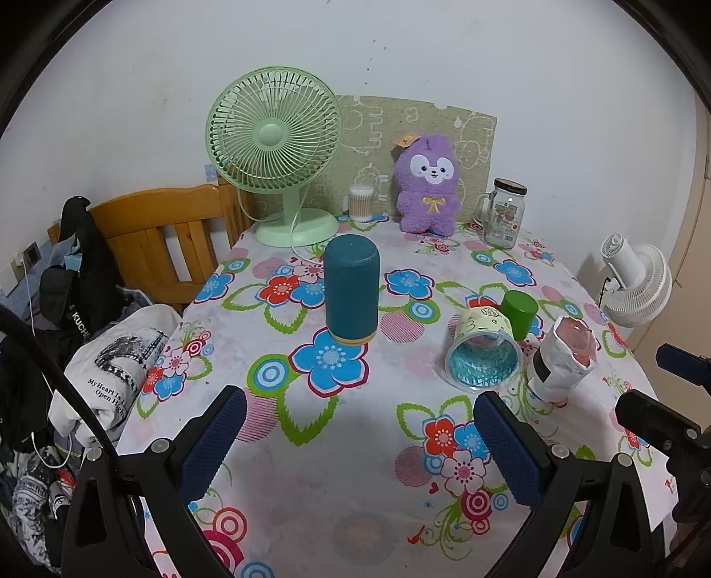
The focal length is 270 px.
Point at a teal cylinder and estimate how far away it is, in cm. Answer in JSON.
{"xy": [351, 258], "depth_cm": 24.3}
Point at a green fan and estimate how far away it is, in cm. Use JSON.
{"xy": [272, 133], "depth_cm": 31.6}
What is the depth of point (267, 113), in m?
0.300
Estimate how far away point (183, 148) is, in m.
0.474
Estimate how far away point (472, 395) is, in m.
0.250
